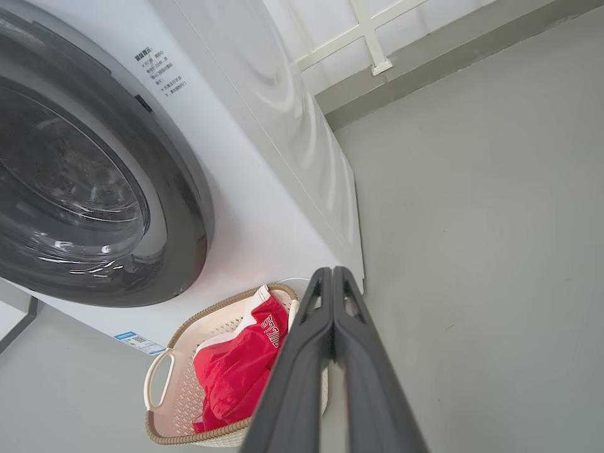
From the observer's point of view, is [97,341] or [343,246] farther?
[97,341]

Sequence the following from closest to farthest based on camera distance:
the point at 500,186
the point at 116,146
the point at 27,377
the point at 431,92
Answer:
1. the point at 116,146
2. the point at 500,186
3. the point at 431,92
4. the point at 27,377

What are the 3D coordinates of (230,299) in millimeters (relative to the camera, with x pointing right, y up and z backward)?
(-129, -133, -573)

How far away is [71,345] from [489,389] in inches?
51.10

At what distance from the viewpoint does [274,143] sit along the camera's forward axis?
0.43m

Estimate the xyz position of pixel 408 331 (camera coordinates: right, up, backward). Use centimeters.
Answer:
(17.2, -16.9, -48.7)

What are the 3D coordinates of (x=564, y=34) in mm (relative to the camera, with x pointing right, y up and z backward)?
(732, 536, -786)

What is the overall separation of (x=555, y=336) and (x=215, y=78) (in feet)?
1.71

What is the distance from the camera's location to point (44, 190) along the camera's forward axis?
1.742ft

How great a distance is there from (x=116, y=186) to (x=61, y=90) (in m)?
0.20

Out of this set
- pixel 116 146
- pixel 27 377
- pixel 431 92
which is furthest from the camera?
pixel 27 377

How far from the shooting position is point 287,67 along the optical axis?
0.62m

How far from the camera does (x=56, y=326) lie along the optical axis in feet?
4.24

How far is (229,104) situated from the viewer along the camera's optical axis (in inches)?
13.93

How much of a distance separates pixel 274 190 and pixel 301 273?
171 millimetres

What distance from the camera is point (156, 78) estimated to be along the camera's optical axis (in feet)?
1.07

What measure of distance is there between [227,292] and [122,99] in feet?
1.18

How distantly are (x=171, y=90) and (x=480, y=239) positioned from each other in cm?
51.9

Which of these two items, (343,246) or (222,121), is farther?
(343,246)

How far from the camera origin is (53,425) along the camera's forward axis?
0.87 m

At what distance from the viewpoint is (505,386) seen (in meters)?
0.37

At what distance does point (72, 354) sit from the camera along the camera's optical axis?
106.4 cm
